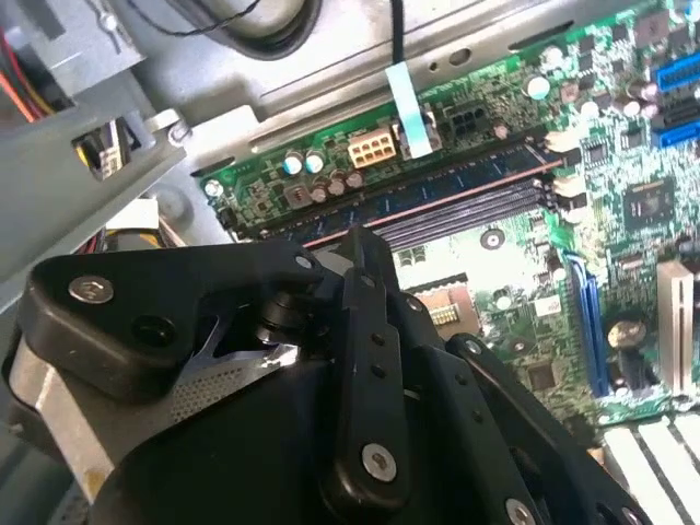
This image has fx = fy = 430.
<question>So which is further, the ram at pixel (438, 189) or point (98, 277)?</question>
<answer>The ram at pixel (438, 189) lies farther out.</answer>
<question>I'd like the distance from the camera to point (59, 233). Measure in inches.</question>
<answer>Its depth is about 4.9 in.</answer>
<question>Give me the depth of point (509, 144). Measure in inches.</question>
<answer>Approximately 7.2 in.</answer>
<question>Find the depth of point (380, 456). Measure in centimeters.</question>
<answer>Close to 6.3 cm.</answer>
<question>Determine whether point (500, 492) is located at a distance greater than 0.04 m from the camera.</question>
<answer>yes</answer>
